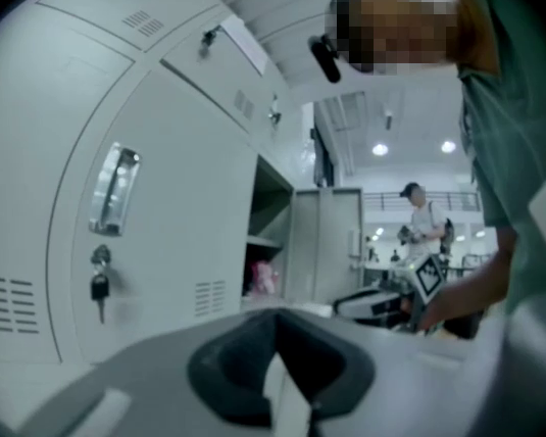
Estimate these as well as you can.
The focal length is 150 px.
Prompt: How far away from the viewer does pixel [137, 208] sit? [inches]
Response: 6.2

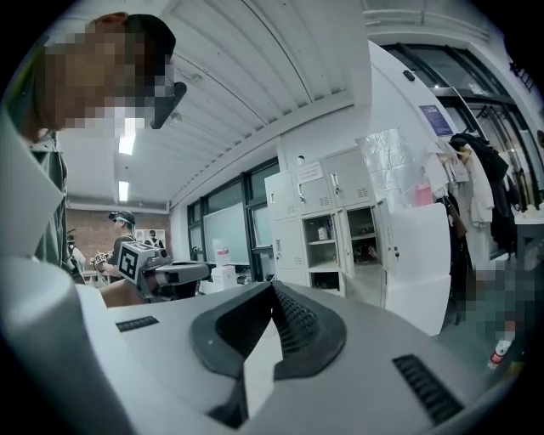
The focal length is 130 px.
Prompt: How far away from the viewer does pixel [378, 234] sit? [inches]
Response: 28.0

